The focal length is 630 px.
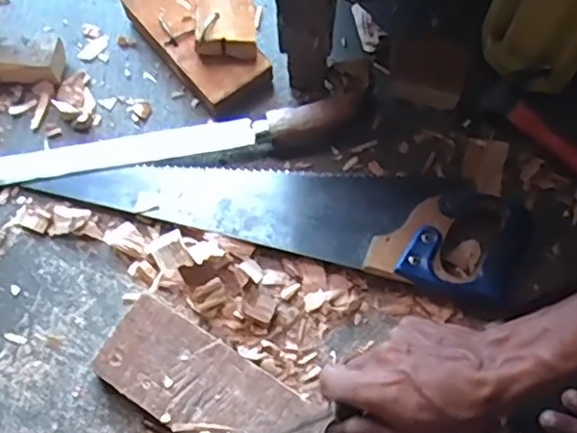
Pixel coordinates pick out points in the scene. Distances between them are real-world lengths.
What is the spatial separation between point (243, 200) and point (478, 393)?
0.29 metres

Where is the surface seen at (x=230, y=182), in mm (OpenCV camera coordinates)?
(-57, -34, 618)

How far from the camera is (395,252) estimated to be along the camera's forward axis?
574 mm

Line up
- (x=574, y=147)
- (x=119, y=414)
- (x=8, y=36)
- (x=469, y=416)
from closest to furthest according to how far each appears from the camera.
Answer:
(x=469, y=416)
(x=119, y=414)
(x=574, y=147)
(x=8, y=36)

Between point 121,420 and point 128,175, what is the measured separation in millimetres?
234

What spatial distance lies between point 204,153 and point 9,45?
0.24 meters

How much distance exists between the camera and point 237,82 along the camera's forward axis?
0.65 metres

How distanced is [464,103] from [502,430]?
313mm

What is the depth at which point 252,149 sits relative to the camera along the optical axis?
0.64m

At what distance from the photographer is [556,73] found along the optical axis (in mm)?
623

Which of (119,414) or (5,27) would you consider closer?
(119,414)

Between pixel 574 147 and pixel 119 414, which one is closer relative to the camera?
pixel 119 414

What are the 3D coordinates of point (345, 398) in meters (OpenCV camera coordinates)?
(0.041, 0.129, 0.444)

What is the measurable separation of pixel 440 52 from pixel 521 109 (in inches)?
4.17

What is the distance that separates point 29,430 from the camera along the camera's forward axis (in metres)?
0.55

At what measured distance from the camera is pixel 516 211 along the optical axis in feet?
1.95

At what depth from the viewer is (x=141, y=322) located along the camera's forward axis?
0.56 metres

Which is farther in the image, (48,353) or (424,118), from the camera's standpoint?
(424,118)

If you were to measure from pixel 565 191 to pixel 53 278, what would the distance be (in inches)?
19.95

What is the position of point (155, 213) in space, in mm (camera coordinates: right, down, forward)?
(-130, -3, 612)

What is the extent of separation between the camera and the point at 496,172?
0.61 m

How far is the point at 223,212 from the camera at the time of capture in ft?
1.99

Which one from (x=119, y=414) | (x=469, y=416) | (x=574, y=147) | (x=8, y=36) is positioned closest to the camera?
(x=469, y=416)
